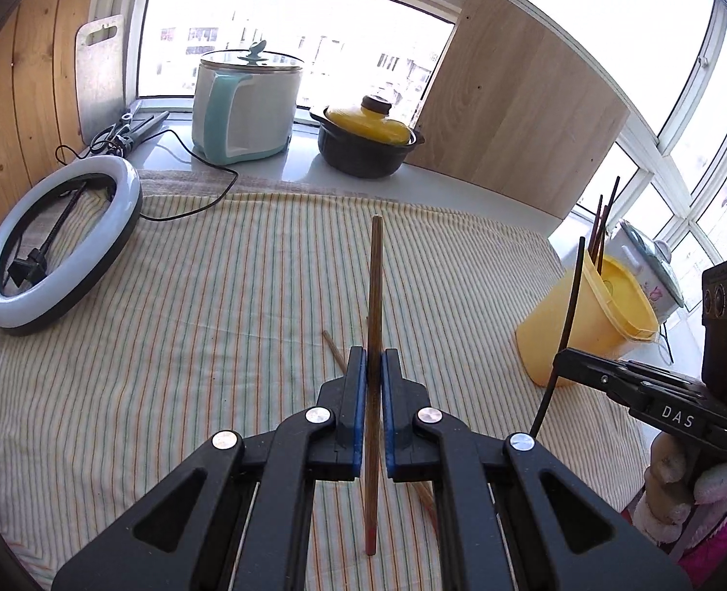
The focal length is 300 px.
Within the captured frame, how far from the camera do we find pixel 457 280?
0.366 meters

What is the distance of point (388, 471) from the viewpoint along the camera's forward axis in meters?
0.070

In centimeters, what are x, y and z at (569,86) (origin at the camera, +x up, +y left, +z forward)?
(44.9, -44.7, 41.1)

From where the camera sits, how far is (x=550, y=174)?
598mm

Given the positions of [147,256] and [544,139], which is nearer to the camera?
[147,256]

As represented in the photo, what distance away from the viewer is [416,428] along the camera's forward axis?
0.252 ft

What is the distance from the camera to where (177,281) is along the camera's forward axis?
24.0cm

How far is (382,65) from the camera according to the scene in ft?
1.548

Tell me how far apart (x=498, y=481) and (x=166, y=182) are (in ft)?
1.421

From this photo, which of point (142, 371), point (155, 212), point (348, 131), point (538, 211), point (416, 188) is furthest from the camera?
point (538, 211)

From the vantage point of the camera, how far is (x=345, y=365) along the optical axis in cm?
25.0

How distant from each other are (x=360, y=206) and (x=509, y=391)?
0.299m

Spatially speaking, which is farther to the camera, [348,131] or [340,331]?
[348,131]

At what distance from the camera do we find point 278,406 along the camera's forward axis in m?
0.211

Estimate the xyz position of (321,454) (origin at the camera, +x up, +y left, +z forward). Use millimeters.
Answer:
(-41, 11, 70)

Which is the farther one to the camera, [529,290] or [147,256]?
[529,290]

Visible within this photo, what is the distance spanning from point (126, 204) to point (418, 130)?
494 mm

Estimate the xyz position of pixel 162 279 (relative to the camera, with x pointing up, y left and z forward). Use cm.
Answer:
(1.3, 18.9, 23.5)

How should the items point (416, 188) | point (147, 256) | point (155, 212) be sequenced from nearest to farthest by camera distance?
point (147, 256) → point (155, 212) → point (416, 188)

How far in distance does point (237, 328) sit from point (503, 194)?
65.6cm

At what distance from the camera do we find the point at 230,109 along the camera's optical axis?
0.938 ft

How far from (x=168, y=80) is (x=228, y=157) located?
1.129 ft

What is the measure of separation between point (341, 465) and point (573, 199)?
2.964 feet
